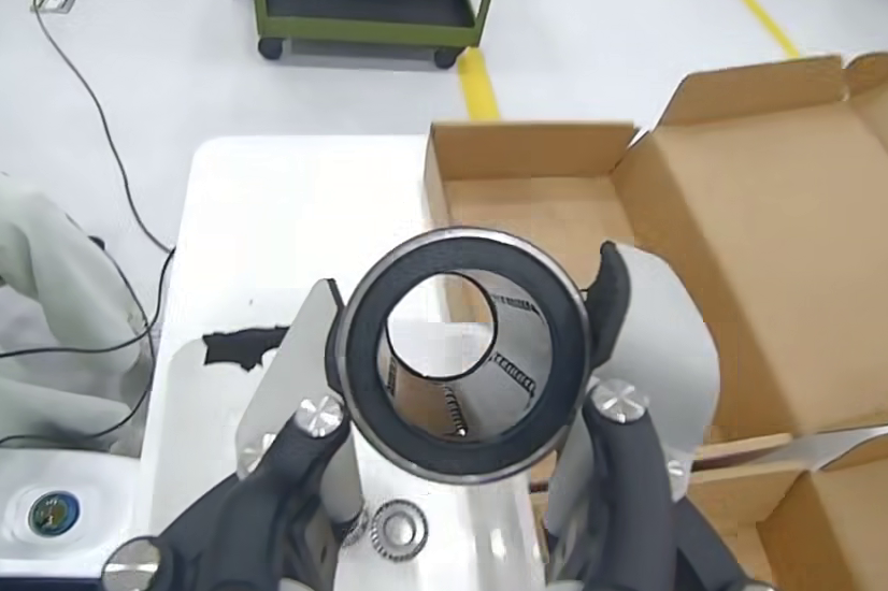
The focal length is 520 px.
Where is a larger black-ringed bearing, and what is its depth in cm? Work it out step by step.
Pixel: (455, 247)
Edges: (461, 227), (461, 483)
Apparent span = 483 - 227 = 256 px
Real span: about 5.0 cm
Distance = focal length * real span / apparent span = 520 * 5.0 / 256 = 10.2 cm
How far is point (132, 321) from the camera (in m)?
0.80
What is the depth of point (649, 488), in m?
0.07
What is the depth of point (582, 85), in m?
1.60
